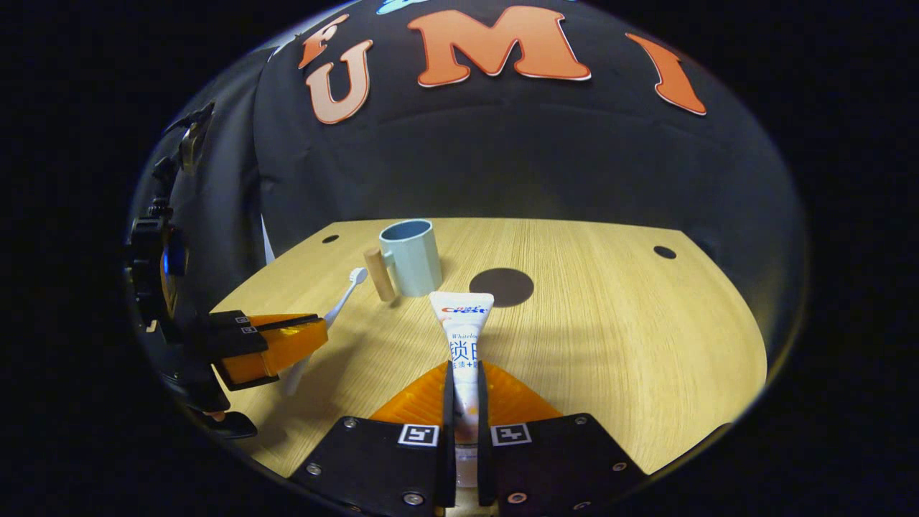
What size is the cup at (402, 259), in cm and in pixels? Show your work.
True size: about 10.1 cm
Edges: (367, 267), (438, 253)
Apparent size = sqrt((438 - 367)^2 + (267 - 253)^2) = 72 px
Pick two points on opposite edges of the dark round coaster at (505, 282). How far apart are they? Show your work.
True size: about 10.1 cm
Edges: (469, 287), (533, 287)
Apparent size = 533 - 469 = 64 px
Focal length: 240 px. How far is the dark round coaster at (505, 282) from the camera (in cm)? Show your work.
Depth = focal length * true size / apparent size = 240 * 10.1 / 64 = 37.9 cm
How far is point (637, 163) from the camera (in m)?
0.344
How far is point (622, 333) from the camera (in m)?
0.246
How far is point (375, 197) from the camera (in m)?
0.648
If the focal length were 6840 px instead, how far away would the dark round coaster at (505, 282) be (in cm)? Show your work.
Depth = focal length * true size / apparent size = 6840 * 10.1 / 64 = 1079.4 cm
